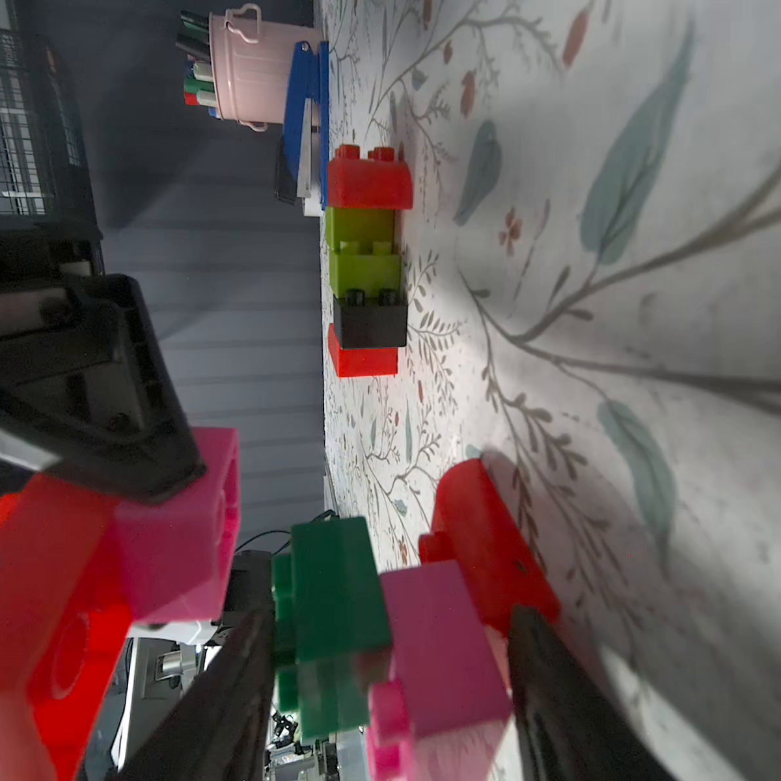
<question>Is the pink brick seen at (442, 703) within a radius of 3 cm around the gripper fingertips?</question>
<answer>yes</answer>
